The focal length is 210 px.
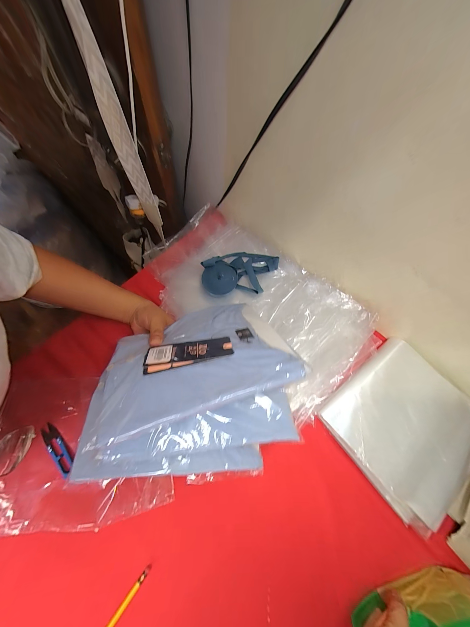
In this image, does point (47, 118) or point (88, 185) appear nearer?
point (47, 118)

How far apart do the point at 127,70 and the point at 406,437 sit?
0.733 metres

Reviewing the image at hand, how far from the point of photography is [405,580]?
1.043 ft

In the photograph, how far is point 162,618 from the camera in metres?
0.327

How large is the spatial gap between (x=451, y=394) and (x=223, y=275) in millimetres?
505

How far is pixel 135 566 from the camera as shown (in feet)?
1.215

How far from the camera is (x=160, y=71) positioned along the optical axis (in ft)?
1.188

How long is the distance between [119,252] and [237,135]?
4.290ft

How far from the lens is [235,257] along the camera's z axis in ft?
1.659

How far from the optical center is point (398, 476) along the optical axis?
0.358 m

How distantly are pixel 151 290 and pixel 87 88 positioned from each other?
1.075 feet

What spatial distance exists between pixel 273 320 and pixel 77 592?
0.558 m

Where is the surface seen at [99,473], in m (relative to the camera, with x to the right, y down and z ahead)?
(-0.162, 0.192, 0.253)

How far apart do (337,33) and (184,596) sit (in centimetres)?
79.3

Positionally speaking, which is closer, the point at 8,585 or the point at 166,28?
the point at 166,28

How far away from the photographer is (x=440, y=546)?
334mm

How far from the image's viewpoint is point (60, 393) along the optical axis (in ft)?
1.288

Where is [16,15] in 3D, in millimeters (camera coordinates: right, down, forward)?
(-386, -528, 373)

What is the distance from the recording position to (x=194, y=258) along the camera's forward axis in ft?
1.704

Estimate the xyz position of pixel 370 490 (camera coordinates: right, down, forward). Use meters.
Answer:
(0.233, 0.305, 0.364)

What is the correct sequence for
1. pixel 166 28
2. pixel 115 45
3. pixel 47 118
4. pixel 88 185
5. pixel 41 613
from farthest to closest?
pixel 88 185
pixel 47 118
pixel 41 613
pixel 115 45
pixel 166 28

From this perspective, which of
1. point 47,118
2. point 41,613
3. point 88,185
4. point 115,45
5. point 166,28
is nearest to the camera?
point 166,28

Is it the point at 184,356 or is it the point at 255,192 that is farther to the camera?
the point at 255,192
